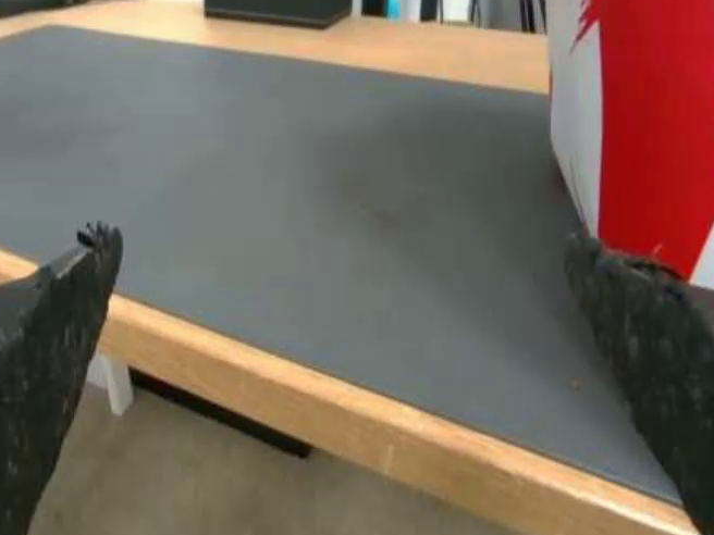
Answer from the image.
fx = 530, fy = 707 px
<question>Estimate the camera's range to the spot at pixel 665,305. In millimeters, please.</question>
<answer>104</answer>
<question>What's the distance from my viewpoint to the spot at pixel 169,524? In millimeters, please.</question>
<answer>1068</answer>
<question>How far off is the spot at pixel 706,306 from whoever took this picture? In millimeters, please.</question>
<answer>100</answer>
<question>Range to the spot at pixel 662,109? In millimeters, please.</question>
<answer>204</answer>
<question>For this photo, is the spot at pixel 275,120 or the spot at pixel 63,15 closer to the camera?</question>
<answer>spot at pixel 275,120</answer>
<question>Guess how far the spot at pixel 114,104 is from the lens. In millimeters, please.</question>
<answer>478</answer>
